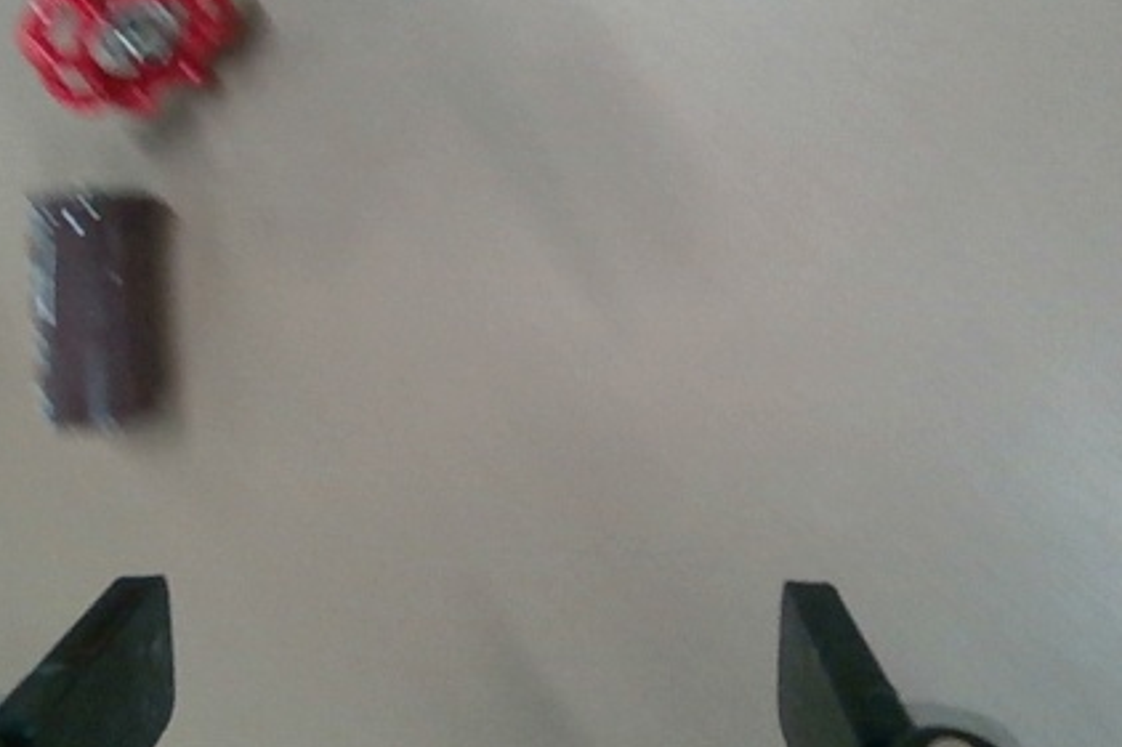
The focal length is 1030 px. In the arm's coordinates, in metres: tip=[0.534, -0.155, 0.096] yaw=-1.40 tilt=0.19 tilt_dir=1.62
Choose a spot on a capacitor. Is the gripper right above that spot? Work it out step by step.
Capacitor: at (99, 304)
Going straight down, the gripper lands at: (575, 463)
Error right in the image ≈ -0.120 m
Error up in the image ≈ 0.043 m
Image right, in the arm's axes = (cos(yaw), sin(yaw)) = (cos(-1.40), sin(-1.40)) = (0.170, -0.985)
Image up, in the arm's axes = (-sin(yaw), cos(yaw)) = (0.985, 0.170)
Move = error right × image right + error up × image up = -0.120 × (0.170, -0.985) + 0.043 × (0.985, 0.170) = (0.022, 0.126) m
Goal = tip + move = (0.534, -0.155) + (0.022, 0.126) = (0.556, -0.029) m
Length of the move = √(0.022² + 0.126²) = 0.128 m
Lined up (within 0.02 m)? 0.128 ≥ 0.02, so no
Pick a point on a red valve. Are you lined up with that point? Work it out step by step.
Red valve: at (123, 35)
Going straight down, the gripper lands at: (575, 463)
Error right in the image ≈ -0.100 m
Error up in the image ≈ 0.109 m
Image right, in the arm's axes = (cos(yaw), sin(yaw)) = (cos(-1.40), sin(-1.40)) = (0.170, -0.985)
Image up, in the arm's axes = (-sin(yaw), cos(yaw)) = (0.985, 0.170)
Move = error right × image right + error up × image up = -0.100 × (0.170, -0.985) + 0.109 × (0.985, 0.170) = (0.090, 0.117) m
Goal = tip + move = (0.534, -0.155) + (0.090, 0.117) = (0.624, -0.038) m
Length of the move = √(0.090² + 0.117²) = 0.148 m
Lined up (within 0.02 m)? 0.148 ≥ 0.02, so no
